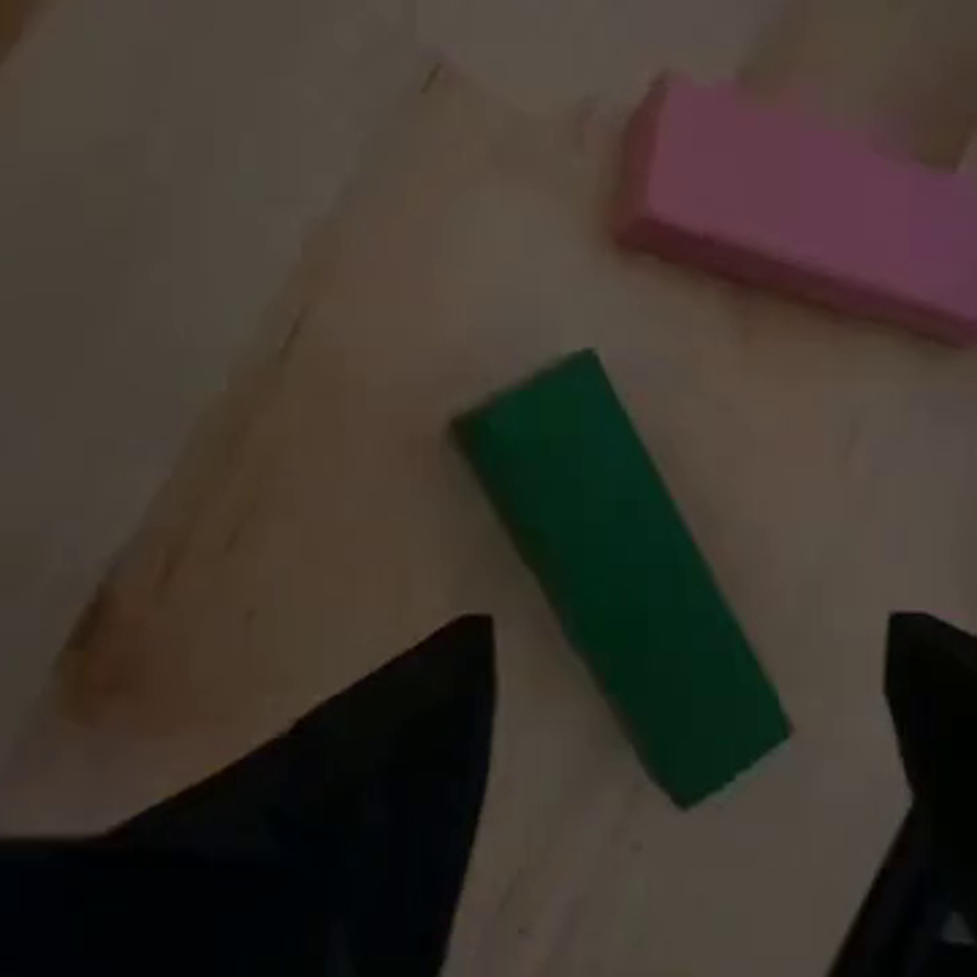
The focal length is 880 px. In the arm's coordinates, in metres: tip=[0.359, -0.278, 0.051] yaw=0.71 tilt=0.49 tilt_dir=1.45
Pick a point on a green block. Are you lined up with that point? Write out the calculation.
Green block: at (617, 573)
Where the gripper would land: (603, 612)
Error right in the image ≈ 0.002 m
Error up in the image ≈ 0.006 m
Image right, in the arm's axes = (cos(yaw), sin(yaw)) = (cos(0.71), sin(0.71)) = (0.758, 0.652)
Image up, in the arm's axes = (-sin(yaw), cos(yaw)) = (-0.652, 0.758)
Move = error right · image right + error up · image up = 0.002 · (0.758, 0.652) + 0.006 · (-0.652, 0.758) = (-0.002, 0.006) m
Target = tip + move = (0.359, -0.278) + (-0.002, 0.006) = (0.357, -0.272) m
Length of the move = √((-0.002)² + 0.006²) = 0.006 m
Lined up (within 0.02 m)? 0.006 < 0.02, so yes
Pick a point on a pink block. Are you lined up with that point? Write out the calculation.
Pink block: at (826, 213)
Where the gripper would land: (603, 612)
Error right in the image ≈ 0.042 m
Error up in the image ≈ 0.067 m
Image right, in the arm's axes = (cos(yaw), sin(yaw)) = (cos(0.71), sin(0.71)) = (0.758, 0.652)
Image up, in the arm's axes = (-sin(yaw), cos(yaw)) = (-0.652, 0.758)
Move = error right · image right + error up · image up = 0.042 · (0.758, 0.652) + 0.067 · (-0.652, 0.758) = (-0.012, 0.078) m
Target = tip + move = (0.359, -0.278) + (-0.012, 0.078) = (0.347, -0.200) m
Length of the move = √((-0.012)² + 0.078²) = 0.079 m
Lined up (within 0.02 m)? 0.079 ≥ 0.02, so no
